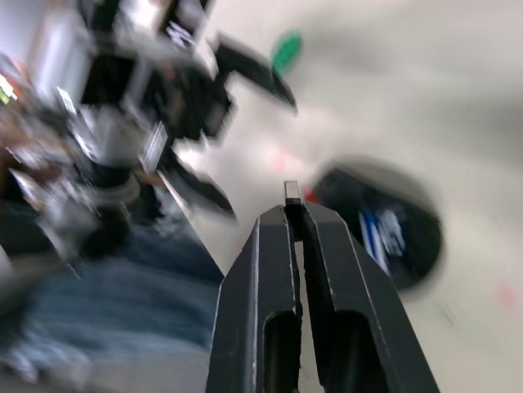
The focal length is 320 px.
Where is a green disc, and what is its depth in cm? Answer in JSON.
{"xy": [288, 48], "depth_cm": 35.7}
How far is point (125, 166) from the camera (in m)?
0.291
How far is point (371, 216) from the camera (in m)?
0.188
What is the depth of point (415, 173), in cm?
20.3
